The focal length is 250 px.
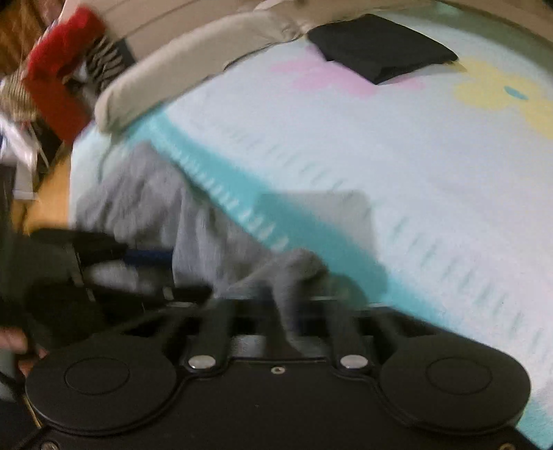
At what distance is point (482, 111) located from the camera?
0.271m

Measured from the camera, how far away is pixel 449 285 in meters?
0.173

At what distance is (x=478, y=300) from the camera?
0.517ft

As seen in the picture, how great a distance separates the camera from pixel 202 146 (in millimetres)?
359

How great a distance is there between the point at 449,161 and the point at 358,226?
140mm

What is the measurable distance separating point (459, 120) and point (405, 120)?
0.272ft

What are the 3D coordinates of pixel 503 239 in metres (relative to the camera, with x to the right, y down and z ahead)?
(0.207, 0.011, 0.175)

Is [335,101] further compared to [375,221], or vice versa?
[335,101]

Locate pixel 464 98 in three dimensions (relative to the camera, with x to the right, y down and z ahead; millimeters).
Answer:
(290, -204, 294)

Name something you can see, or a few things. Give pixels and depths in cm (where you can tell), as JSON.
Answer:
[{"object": "grey pants", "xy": [152, 208]}, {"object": "folded black garment", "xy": [384, 45], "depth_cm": 37.8}, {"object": "beige cushion", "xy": [194, 62], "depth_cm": 51.8}]

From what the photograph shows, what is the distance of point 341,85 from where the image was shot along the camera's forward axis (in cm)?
37.1

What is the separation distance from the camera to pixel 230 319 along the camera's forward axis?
79 millimetres

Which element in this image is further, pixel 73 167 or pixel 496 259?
pixel 73 167

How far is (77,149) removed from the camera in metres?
0.565

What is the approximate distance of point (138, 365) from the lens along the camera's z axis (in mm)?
50

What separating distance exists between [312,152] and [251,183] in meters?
0.080

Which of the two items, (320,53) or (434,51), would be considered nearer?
(434,51)

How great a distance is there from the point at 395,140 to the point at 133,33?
0.890 m
